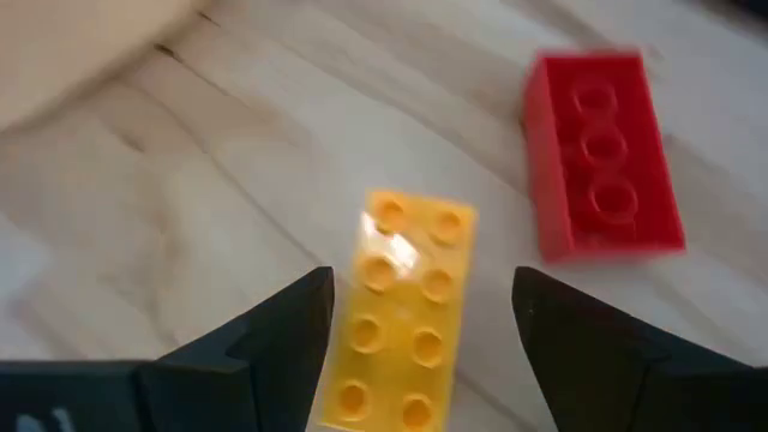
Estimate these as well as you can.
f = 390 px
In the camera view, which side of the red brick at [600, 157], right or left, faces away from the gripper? right
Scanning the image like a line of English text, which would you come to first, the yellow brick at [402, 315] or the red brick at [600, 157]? the yellow brick
